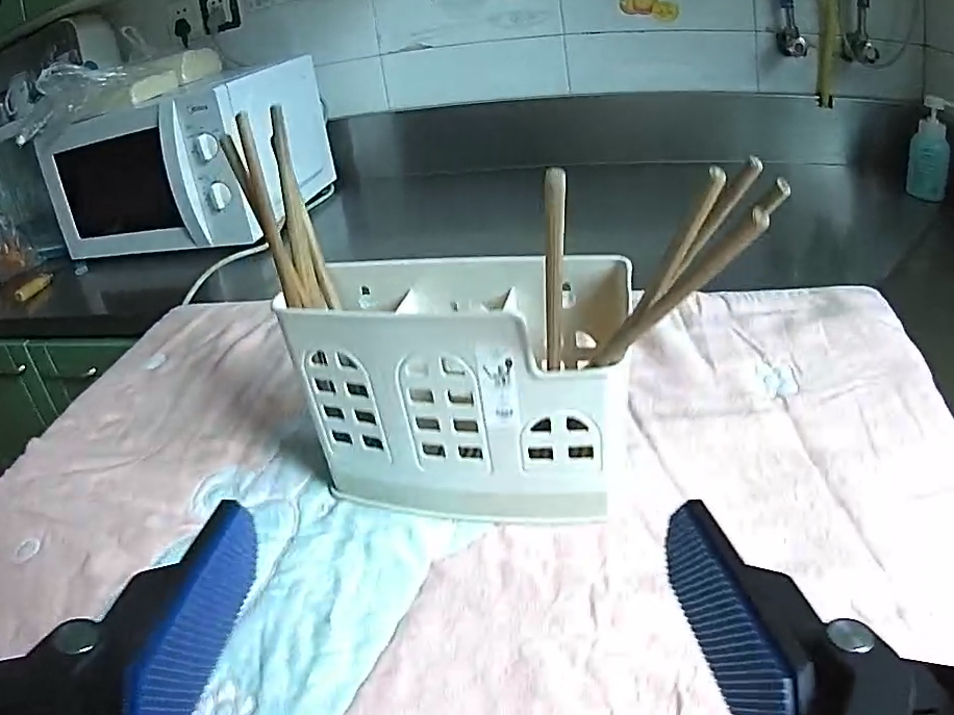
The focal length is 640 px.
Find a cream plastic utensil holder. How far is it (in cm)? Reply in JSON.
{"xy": [437, 411], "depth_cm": 35.1}
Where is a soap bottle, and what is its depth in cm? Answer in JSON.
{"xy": [929, 148], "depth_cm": 74.9}
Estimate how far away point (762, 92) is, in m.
0.953
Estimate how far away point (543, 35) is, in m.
1.003
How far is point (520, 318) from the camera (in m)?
0.306
